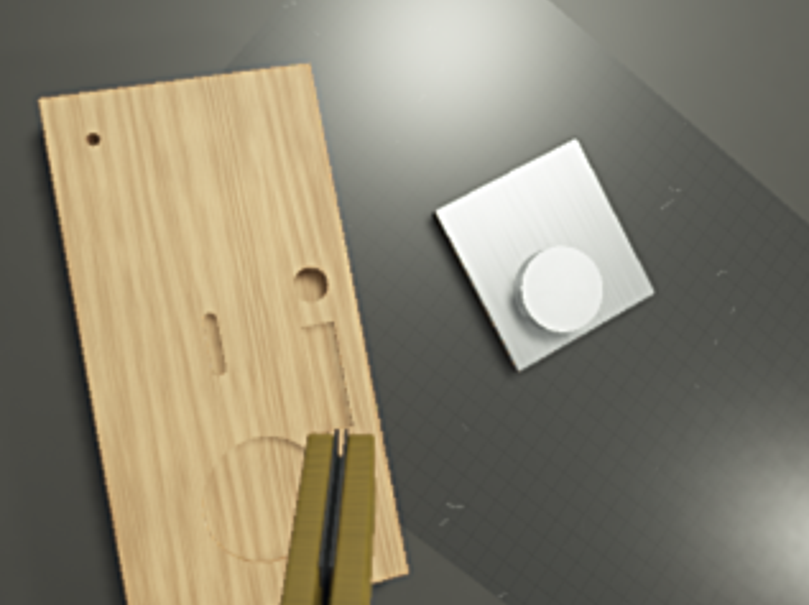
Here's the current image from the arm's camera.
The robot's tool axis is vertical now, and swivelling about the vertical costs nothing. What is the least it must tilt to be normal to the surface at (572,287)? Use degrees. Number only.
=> 0
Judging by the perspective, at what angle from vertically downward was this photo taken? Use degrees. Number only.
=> 11
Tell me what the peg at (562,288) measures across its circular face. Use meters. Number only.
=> 0.04
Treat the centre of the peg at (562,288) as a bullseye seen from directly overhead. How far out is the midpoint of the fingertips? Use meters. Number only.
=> 0.12
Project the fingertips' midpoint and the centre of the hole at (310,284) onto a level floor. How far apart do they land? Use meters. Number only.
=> 0.04
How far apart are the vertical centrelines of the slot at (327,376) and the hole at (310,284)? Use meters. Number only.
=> 0.04
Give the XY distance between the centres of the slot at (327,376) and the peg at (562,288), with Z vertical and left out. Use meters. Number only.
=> 0.10
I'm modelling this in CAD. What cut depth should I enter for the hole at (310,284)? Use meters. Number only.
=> 0.01
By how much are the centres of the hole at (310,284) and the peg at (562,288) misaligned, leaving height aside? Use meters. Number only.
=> 0.10
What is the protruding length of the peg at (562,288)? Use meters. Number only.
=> 0.01
